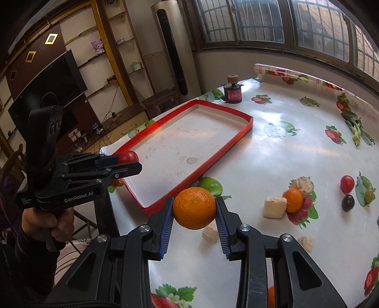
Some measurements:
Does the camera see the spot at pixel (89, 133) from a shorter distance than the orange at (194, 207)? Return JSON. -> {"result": false}
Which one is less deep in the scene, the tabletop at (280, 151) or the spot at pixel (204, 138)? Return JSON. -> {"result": "tabletop at (280, 151)"}
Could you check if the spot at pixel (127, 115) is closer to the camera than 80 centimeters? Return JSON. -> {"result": false}
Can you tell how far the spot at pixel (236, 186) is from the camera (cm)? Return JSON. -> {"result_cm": 23}
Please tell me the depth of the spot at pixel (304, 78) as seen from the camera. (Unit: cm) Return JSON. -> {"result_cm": 35}
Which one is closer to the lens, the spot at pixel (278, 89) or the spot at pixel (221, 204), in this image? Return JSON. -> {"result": "spot at pixel (221, 204)"}
